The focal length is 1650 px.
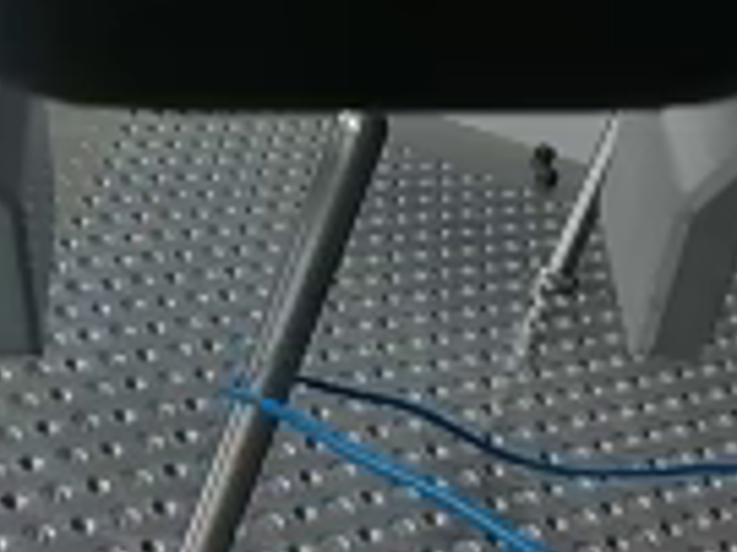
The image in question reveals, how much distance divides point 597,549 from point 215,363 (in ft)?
0.45

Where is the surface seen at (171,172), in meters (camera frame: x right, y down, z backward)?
(-0.081, -0.043, -0.675)

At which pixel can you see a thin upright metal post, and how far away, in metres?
[242, 472], 0.375 metres

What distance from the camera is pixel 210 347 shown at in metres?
0.56

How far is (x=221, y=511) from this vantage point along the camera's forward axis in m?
0.38

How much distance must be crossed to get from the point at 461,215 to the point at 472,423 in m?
0.18

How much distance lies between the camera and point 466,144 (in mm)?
819

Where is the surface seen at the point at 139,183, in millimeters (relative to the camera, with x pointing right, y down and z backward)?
(-91, -37, -654)

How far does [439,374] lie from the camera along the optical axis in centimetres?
60.0

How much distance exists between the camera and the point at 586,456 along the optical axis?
58.2cm

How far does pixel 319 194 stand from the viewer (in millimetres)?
345

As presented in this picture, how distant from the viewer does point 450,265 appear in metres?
0.69

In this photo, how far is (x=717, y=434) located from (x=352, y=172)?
1.073 ft

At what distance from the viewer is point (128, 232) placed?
0.62m

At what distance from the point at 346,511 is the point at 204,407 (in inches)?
2.31
